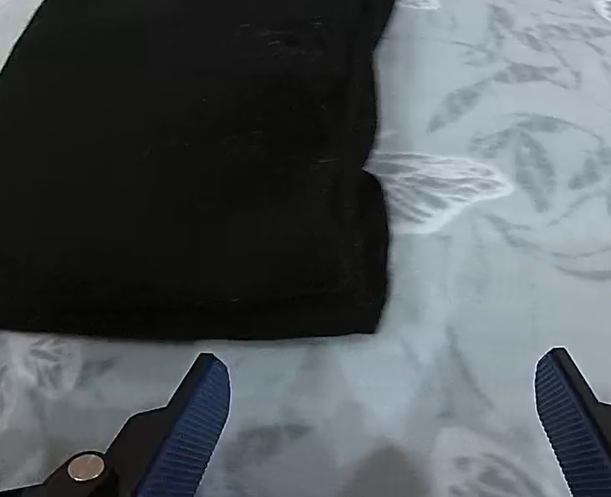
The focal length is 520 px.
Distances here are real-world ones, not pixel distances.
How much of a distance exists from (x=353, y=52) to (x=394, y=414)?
14.1 centimetres

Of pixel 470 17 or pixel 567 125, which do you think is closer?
pixel 567 125

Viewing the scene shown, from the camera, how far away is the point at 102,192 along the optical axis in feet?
0.571

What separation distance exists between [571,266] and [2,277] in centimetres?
21.5

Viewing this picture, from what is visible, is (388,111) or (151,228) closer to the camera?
(151,228)

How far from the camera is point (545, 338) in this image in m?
0.158

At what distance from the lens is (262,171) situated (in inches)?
6.39

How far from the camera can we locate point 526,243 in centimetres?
17.9

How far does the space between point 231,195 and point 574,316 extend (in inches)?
4.79

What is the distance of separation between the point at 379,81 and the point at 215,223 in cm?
12.2

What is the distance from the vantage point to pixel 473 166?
202mm

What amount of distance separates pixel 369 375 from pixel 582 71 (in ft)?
0.626

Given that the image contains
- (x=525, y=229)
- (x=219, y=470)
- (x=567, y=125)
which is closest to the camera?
(x=219, y=470)

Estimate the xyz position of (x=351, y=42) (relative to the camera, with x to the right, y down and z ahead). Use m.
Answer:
(0.017, -0.085, 0.204)

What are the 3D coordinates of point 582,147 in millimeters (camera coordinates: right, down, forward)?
(120, -44, 200)

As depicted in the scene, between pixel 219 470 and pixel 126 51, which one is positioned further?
pixel 126 51

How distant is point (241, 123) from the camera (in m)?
0.170

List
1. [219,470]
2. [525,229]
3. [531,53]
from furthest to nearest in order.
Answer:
1. [531,53]
2. [525,229]
3. [219,470]

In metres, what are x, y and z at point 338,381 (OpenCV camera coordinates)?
(0.010, 0.042, 0.163)

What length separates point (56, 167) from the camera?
0.606 feet

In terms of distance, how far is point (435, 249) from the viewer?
0.601 ft

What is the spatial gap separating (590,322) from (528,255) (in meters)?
0.034

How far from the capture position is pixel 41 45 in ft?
0.768
